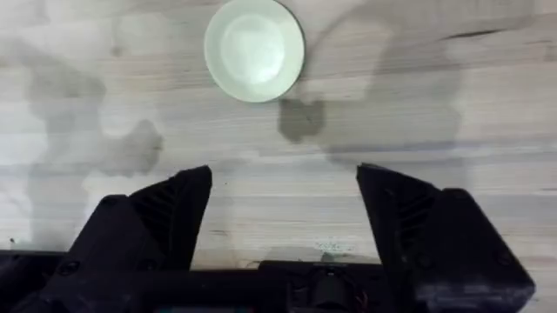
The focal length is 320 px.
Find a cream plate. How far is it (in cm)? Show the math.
Position in the image: (254, 38)
Edges: (204, 51), (304, 51)
Apparent size = 304 − 204 = 100 px
Actual size ≈ 11.5 cm
Depth = focal length × actual size ÷ apparent size = 320 × 11.5 ÷ 100 = 36.8 cm
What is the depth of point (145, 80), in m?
0.398
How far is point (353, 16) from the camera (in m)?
0.337
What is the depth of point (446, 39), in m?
0.328
